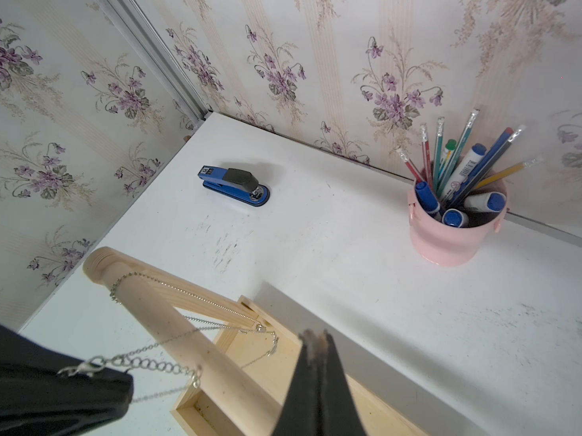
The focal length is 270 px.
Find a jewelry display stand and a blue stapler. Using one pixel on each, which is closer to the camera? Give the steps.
Jewelry display stand: pixel (233, 405), depth ≈ 12.9 cm
Blue stapler: pixel (233, 183), depth ≈ 46.9 cm
Compare the depths: 12.9 < 46.9
Closer: jewelry display stand
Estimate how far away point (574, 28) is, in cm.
22.1
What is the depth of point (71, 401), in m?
0.097
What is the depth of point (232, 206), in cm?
51.3
